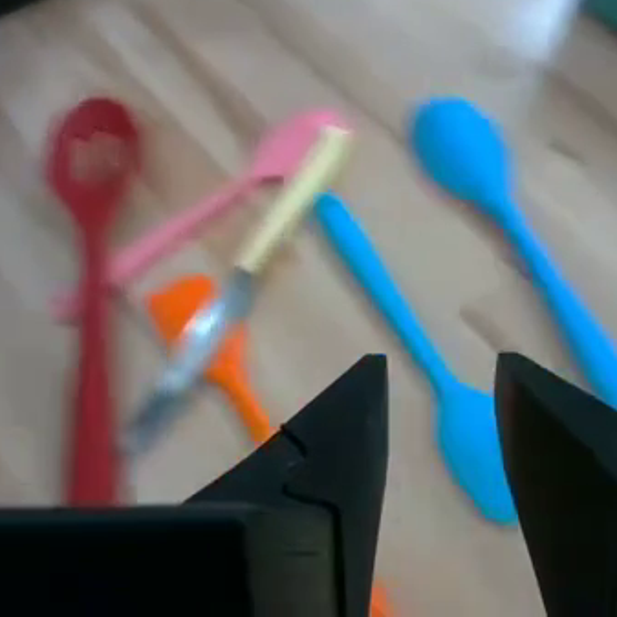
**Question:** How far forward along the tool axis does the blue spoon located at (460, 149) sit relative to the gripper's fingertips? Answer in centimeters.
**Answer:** 27.9 centimeters

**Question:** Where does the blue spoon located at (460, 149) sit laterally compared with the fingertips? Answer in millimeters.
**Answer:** right 27 millimeters

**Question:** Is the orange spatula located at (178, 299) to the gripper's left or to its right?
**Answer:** left

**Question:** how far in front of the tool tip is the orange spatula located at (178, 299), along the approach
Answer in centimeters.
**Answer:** 21.0 centimeters

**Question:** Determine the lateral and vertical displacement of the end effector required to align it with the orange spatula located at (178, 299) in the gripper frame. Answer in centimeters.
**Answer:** left 13.2 centimeters and down 6.6 centimeters

